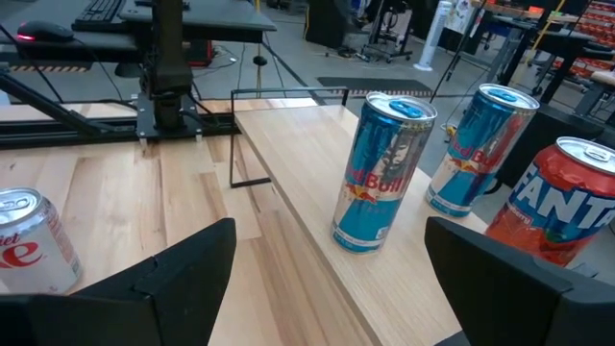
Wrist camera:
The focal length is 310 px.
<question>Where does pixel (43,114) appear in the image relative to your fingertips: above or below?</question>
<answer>above</answer>
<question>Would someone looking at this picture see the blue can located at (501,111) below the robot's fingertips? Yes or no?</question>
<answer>no</answer>
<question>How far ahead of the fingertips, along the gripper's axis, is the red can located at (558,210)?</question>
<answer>~11.6 centimeters</answer>
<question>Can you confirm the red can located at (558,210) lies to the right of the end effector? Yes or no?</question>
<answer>yes</answer>
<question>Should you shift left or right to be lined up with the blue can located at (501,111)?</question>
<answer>right</answer>
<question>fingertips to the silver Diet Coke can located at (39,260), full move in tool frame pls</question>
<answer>28.1 centimeters to the left, 13.7 centimeters down, 16.8 centimeters forward</answer>
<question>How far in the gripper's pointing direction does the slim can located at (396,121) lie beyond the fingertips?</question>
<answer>~11.5 centimeters</answer>
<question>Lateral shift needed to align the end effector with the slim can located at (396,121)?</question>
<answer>5.1 centimeters to the right</answer>
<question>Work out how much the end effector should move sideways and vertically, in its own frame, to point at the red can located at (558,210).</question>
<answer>18.3 centimeters to the right, 5.2 centimeters down</answer>
